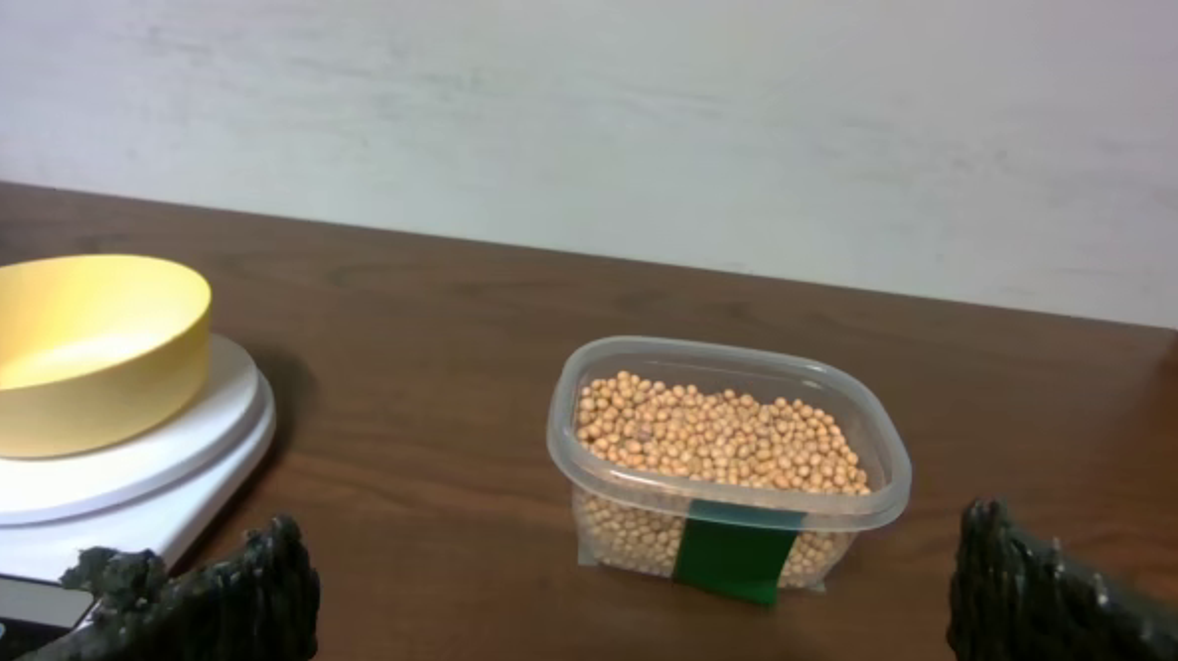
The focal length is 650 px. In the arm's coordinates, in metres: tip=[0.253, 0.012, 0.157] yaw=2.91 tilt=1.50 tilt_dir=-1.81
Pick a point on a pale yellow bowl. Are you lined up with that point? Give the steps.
Pale yellow bowl: pixel (98, 316)
Spot straight below the gripper: below the picture
Offset right in the picture: about -0.258 m
Offset up in the picture: about 0.223 m
Picture right, in the arm's axes = (cos(yaw), sin(yaw)) = (cos(2.91), sin(2.91)) = (-0.973, 0.230)
Picture up, in the arm's axes = (-sin(yaw), cos(yaw)) = (-0.230, -0.973)
Move = offset right * picture right + offset up * picture up = -0.258 * (-0.973, 0.230) + 0.223 * (-0.230, -0.973) = (0.200, -0.276) m
Target = tip + move = (0.253, 0.012) + (0.200, -0.276) = (0.453, -0.264) m
Length of the move = sqrt(0.200^2 + (-0.276)^2) = 0.341 m
Lined up (within 0.02 m)? 0.341 >= 0.02, so no
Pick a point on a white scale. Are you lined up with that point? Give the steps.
White scale: pixel (130, 497)
Spot straight below the gripper: below the picture
Offset right in the picture: about -0.195 m
Offset up in the picture: about 0.137 m
Picture right, in the arm's axes = (cos(yaw), sin(yaw)) = (cos(2.91), sin(2.91)) = (-0.973, 0.230)
Picture up, in the arm's axes = (-sin(yaw), cos(yaw)) = (-0.230, -0.973)
Move = offset right * picture right + offset up * picture up = -0.195 * (-0.973, 0.230) + 0.137 * (-0.230, -0.973) = (0.158, -0.178) m
Target = tip + move = (0.253, 0.012) + (0.158, -0.178) = (0.411, -0.166) m
Length of the move = sqrt(0.158^2 + (-0.178)^2) = 0.238 m
Lined up (within 0.02 m)? 0.238 >= 0.02, so no
